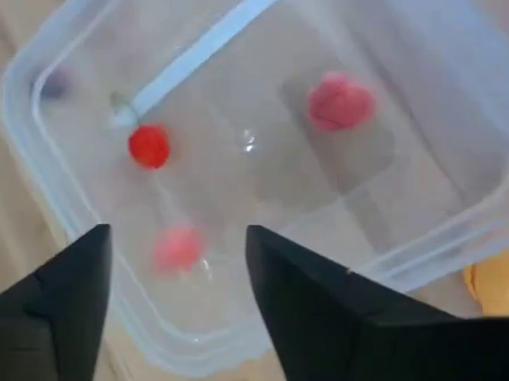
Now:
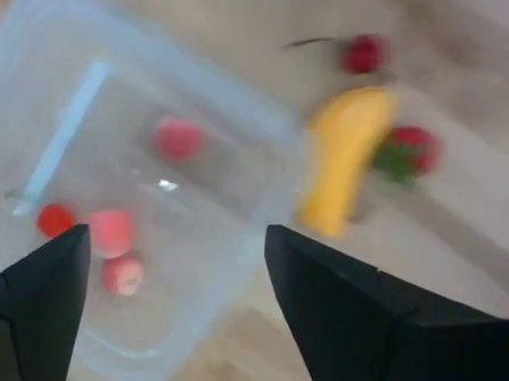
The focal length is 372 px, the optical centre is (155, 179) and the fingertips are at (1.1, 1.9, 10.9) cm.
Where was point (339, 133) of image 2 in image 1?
out of view
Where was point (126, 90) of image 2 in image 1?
[300, 24]
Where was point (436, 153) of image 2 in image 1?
out of view
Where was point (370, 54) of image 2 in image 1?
out of view
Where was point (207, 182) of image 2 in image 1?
[347, 173]
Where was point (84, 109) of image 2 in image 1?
[236, 31]
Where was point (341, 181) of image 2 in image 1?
out of view
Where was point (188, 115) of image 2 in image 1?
[364, 79]
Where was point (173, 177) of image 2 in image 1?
[302, 156]
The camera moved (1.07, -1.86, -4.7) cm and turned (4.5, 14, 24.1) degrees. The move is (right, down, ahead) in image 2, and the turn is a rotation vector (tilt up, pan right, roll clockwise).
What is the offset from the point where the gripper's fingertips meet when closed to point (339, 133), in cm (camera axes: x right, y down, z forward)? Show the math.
In image 1: out of view, so can't triangulate
Depth by eye ≈ 21.7 cm
Right of the camera = (x − centre x) × depth / focal length = (339 − 155) × 21.7 / 372 = 10.7 cm
Down from the camera = (y − centre y) × depth / focal length = (133 − 179) × 21.7 / 372 = -2.7 cm
From the fingertips = (right, down, depth) − fingertips = (10.7, -2.7, 21.7) − (1.1, 1.9, 10.9) = (9.6, -4.6, 10.8) cm
Is that point where the fingertips would close? no
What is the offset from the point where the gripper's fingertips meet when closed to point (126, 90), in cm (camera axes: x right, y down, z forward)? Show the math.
In image 1: (300, 24)
Lens distortion: small
With the camera's turn undone = (300, 24) rotated by (-4.5, -14, -24.1) degrees = (139, 38)
Disparity in y = 38 − 90 = -52 px
Pixels from centre = 38 − 179 = -141 px
Depth = (focal length × move down − pixels from centre × move ahead) / disparity = (372 × (-1.86) − (-141) × (-4.7)) / (-52) = (-691.92 − 662.7) / (-52) = -1354.62 / (-52) = 26.1 cm
Right of the camera = (x − centre x) × depth / focal length = (126 − 155) × 26.1 / 372 = -2.0 cm
Down from the camera = (y − centre y) × depth / focal length = (90 − 179) × 26.1 / 372 = -6.2 cm
From the fingertips = (right, down, depth) − fingertips = (-2.0, -6.2, 26.1) − (1.1, 1.9, 10.9) = (-3.1, -8.1, 15.2) cm
Is that point where the fingertips would close? no
